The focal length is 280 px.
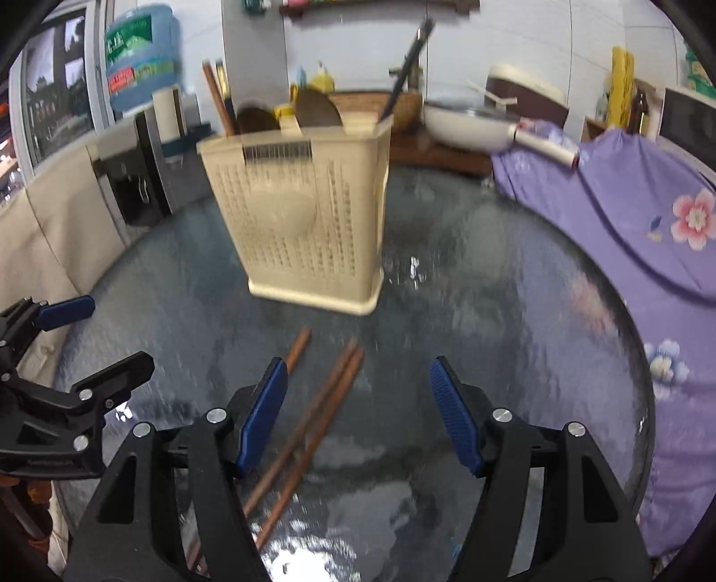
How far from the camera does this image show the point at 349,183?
0.541 ft

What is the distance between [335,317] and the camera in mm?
248

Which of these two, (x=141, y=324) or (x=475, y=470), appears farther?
(x=141, y=324)

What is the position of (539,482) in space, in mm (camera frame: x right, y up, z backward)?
(128, -137, -125)

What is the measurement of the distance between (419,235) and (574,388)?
256mm

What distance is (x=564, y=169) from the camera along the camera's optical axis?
483 mm

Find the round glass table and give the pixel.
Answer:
(514,340)

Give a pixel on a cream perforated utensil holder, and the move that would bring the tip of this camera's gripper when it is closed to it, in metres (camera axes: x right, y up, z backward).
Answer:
[308, 224], offset (-0.036, 0.084, -0.066)

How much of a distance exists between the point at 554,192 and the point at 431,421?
2.091 feet

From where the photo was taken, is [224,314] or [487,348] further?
[224,314]

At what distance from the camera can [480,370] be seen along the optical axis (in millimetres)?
200

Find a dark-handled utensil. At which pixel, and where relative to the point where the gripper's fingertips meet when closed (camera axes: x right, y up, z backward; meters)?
(405,67), offset (0.035, 0.202, -0.025)

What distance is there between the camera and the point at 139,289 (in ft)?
0.945

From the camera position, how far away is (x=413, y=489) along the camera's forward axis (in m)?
0.139

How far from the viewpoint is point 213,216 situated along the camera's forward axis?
0.419m

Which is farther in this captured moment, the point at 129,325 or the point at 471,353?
the point at 129,325

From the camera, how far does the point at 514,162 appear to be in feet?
1.905

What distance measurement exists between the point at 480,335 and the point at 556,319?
97 mm

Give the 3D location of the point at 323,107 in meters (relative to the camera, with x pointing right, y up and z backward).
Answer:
(-0.026, 0.142, -0.181)

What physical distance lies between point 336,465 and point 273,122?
0.266 metres
